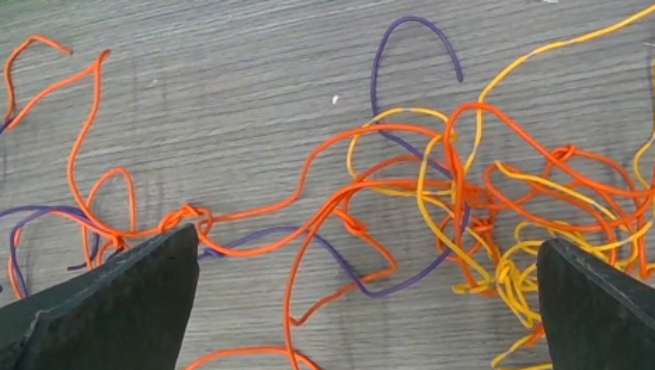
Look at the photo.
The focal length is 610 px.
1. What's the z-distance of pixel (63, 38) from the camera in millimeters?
321
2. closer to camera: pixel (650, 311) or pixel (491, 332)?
pixel (650, 311)
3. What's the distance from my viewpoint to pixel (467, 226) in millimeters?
230
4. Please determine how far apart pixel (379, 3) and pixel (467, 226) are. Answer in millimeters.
105
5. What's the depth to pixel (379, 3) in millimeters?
262
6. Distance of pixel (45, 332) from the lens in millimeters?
87
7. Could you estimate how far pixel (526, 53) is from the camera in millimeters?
236
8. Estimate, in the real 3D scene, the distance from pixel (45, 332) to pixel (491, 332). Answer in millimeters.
175
